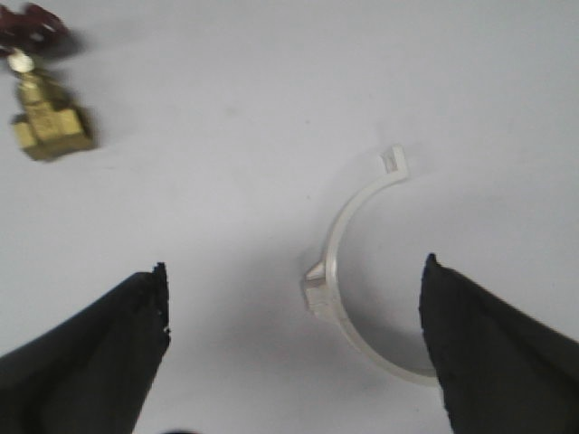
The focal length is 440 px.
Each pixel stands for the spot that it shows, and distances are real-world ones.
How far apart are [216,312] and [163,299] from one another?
0.15m

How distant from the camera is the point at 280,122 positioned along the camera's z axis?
274mm

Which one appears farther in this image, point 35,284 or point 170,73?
point 170,73

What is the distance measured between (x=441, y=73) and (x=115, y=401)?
0.27 m

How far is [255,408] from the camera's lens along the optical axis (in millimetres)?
246

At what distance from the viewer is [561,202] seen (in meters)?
0.28

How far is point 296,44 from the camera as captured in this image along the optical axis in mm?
282

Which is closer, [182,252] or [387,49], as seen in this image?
[182,252]

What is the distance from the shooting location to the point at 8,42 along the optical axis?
0.752 feet

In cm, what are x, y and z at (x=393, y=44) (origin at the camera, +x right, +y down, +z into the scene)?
(6.6, -9.8, 28.8)

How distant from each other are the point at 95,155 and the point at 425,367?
0.743ft

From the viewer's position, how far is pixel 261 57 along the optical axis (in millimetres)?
279

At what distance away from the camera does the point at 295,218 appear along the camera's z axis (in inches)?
10.41

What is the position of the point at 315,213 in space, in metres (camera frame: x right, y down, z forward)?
(0.015, 0.010, 0.266)

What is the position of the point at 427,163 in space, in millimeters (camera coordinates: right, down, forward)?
(85, -21, 276)

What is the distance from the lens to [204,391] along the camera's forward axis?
0.808ft

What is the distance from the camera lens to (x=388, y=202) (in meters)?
0.27

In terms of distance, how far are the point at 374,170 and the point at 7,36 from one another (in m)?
0.21

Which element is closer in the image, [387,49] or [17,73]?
[17,73]

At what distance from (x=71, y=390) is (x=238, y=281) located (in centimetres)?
18.3

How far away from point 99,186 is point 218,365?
0.403 ft
